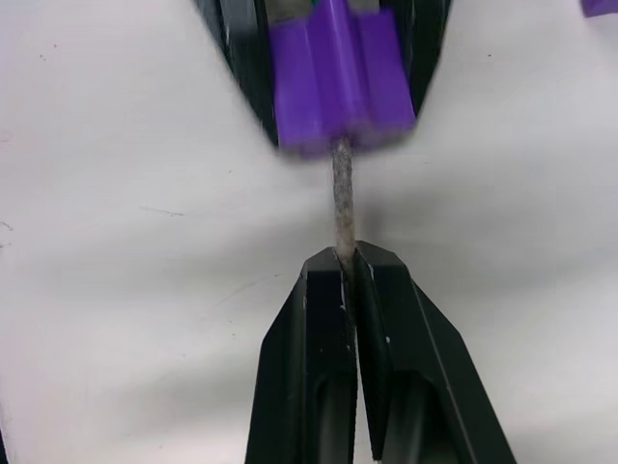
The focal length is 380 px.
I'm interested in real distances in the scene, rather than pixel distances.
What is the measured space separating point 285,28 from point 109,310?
0.277ft

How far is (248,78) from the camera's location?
0.086 meters

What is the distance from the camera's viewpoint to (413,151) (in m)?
0.104

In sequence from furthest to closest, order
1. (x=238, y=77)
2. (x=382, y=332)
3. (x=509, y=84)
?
(x=509, y=84) > (x=238, y=77) > (x=382, y=332)

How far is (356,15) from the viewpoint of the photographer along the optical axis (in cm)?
8.4

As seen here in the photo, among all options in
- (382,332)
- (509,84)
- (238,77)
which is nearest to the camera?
(382,332)

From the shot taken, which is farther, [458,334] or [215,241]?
[215,241]

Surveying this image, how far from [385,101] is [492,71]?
0.150 ft

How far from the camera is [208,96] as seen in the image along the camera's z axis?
0.348 ft

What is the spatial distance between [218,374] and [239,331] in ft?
0.041

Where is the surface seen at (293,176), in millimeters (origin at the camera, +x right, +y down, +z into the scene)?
(-4, -14, 104)

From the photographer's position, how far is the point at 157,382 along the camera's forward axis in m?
0.099

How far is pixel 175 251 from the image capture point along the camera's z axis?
0.102m

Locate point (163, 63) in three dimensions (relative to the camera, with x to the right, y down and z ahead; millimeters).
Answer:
(-41, -47, 107)

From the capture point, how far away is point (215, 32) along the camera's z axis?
0.084 metres

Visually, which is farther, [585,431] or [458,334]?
[585,431]

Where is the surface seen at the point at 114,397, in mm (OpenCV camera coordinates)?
(-51, 44, 98)

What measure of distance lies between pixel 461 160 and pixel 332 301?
61 mm

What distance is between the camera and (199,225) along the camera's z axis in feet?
0.338

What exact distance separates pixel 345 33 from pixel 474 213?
5.8 centimetres

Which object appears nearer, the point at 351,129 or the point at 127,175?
the point at 351,129

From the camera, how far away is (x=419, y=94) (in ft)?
0.293
